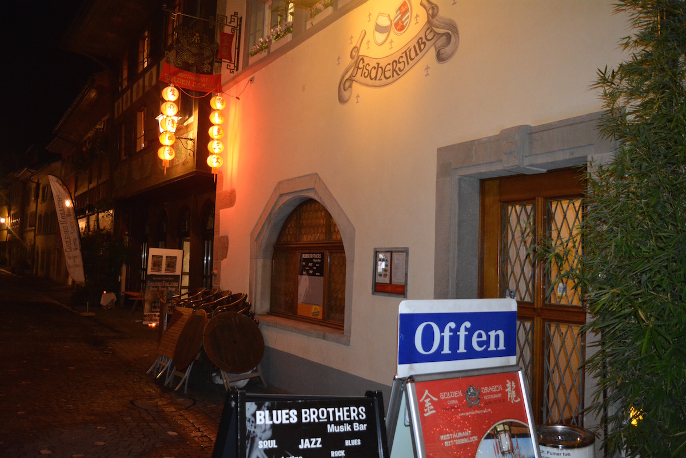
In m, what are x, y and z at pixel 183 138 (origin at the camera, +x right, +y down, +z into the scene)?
(-3.60, -2.03, 13.28)

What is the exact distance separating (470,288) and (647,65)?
2.93 meters

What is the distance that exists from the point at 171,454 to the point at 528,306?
3.42 meters

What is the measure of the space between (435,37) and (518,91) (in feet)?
4.40

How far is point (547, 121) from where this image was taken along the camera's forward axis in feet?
15.4

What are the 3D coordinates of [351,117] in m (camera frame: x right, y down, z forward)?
(0.10, -1.37, 7.28)

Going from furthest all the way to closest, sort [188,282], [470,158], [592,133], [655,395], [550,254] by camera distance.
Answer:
[188,282], [470,158], [592,133], [550,254], [655,395]

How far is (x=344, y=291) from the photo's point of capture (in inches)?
303

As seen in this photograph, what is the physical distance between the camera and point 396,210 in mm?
6344

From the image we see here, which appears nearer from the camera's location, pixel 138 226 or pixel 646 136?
pixel 646 136

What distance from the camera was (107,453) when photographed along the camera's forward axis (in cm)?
521

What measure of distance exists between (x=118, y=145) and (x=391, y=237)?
1614 cm

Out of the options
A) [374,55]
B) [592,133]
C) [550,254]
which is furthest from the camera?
[374,55]

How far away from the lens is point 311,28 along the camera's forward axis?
8.16 meters

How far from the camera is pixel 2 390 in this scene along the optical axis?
745 centimetres

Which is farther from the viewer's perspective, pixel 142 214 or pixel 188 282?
pixel 142 214

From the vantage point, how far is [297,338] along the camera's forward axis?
26.4 ft

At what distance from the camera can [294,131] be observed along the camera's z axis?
846 cm

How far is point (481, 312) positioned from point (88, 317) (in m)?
15.8

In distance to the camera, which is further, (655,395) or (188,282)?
(188,282)

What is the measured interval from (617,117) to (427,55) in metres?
3.06

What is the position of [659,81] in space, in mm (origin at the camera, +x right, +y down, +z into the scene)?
(1495, -698, 2785)

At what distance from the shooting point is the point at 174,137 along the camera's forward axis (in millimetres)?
12781
